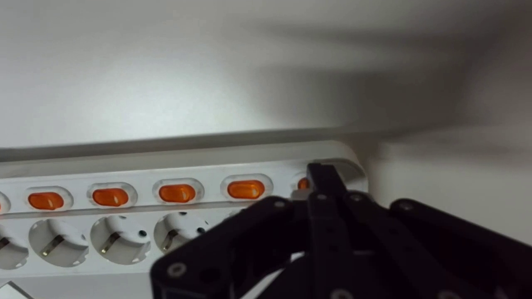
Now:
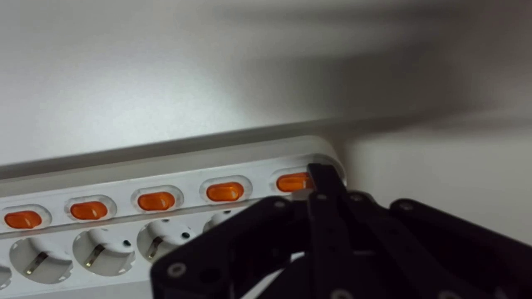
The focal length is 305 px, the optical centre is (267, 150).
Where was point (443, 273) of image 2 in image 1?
on the gripper
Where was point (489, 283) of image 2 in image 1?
on the gripper
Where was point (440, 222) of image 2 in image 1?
on the gripper
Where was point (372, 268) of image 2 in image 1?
on the gripper
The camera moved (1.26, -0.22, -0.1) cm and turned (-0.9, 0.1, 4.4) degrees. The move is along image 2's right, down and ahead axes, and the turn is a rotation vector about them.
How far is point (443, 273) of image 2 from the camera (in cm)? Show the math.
In image 1: it moves with the camera, so can't triangulate
Depth by eye ≈ 7.7 cm
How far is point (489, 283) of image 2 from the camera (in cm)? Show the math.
In image 1: it moves with the camera, so can't triangulate
Depth by eye ≈ 9.6 cm
